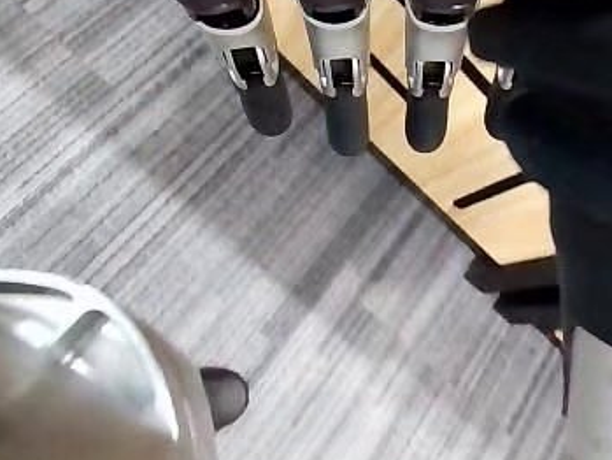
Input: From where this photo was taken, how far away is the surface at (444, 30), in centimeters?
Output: ~14.4 cm
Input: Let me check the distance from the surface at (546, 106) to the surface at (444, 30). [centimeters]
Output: ~8.7 cm
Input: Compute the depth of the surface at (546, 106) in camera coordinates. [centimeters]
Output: ~6.5 cm
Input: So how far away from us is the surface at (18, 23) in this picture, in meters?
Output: ~0.627 m
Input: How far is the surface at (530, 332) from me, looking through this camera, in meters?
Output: ~0.712 m
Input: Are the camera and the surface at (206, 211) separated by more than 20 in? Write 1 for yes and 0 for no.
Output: 1
